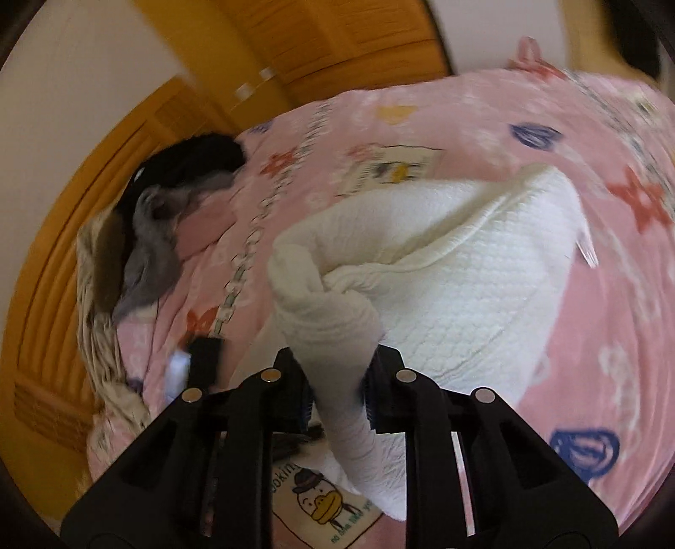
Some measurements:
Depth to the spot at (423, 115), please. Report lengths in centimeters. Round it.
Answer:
About 56 centimeters.
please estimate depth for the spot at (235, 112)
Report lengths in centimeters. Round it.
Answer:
About 115 centimeters.
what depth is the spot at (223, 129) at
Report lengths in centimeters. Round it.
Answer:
About 108 centimeters.
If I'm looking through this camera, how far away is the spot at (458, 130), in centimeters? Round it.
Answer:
About 47 centimeters.
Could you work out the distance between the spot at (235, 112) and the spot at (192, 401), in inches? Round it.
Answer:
About 58 inches.
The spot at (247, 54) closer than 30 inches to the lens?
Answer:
No.
